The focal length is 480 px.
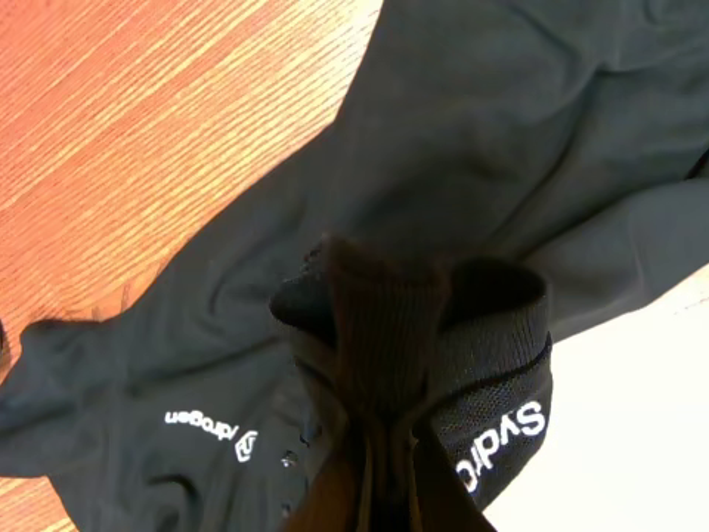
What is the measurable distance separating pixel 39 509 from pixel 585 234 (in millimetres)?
451

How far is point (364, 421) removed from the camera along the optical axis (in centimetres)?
8.8

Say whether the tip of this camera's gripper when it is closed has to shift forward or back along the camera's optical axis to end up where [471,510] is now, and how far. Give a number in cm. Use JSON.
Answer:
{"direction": "back", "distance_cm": 3.7}

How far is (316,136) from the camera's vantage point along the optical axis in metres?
0.299

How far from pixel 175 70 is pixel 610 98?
0.265 metres

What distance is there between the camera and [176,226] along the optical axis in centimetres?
32.9

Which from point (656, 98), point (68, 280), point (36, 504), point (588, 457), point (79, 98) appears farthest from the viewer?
point (36, 504)

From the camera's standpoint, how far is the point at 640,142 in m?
0.261

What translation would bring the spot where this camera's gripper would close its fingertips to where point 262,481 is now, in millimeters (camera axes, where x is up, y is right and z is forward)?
(-114, -70, 239)

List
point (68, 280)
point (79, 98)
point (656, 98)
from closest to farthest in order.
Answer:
1. point (656, 98)
2. point (79, 98)
3. point (68, 280)

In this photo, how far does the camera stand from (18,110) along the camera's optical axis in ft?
1.108

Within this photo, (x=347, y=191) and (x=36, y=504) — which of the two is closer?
(x=347, y=191)

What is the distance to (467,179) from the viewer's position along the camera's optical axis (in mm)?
277

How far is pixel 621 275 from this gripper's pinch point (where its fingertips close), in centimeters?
22.2

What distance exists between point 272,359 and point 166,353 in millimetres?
76

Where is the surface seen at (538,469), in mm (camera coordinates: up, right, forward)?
(-134, 121, 306)

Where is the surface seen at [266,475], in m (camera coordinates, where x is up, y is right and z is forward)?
(-0.143, -0.059, 0.332)

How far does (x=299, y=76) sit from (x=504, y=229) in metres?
0.155

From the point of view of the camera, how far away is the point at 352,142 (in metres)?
0.292

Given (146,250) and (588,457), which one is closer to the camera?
(588,457)

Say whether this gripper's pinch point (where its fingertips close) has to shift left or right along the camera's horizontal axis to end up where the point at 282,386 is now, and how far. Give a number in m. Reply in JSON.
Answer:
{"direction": "left", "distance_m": 0.054}

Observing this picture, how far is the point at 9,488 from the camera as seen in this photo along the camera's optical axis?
39.6 cm

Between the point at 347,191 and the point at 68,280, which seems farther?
the point at 68,280

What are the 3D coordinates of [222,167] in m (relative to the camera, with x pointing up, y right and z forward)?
(0.063, -0.084, 0.316)

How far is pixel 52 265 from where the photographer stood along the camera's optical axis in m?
0.353

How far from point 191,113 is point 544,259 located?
0.776 ft

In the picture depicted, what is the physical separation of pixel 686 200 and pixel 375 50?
19.6 centimetres
